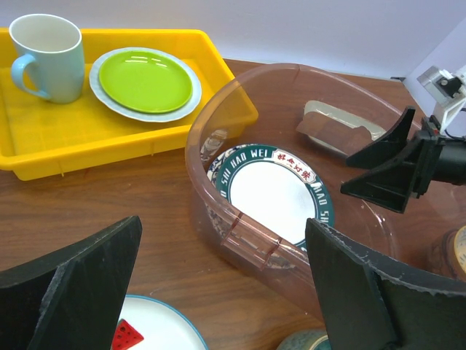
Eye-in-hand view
Q1. how wide would u say the lime-green plate at (x=146, y=82) is
A1. Measured across, the lime-green plate at (x=146, y=82) comes to 15.0 centimeters.

Q2. the depth at the yellow tray at (x=47, y=138)?
A2. In this image, the depth of the yellow tray at (x=47, y=138) is roughly 40.5 centimeters.

Q3. Between the pale mug at (x=47, y=40) and the lime-green plate at (x=146, y=82), which is nearer the lens?
A3. Between the lime-green plate at (x=146, y=82) and the pale mug at (x=47, y=40), the one that comes first in depth is the pale mug.

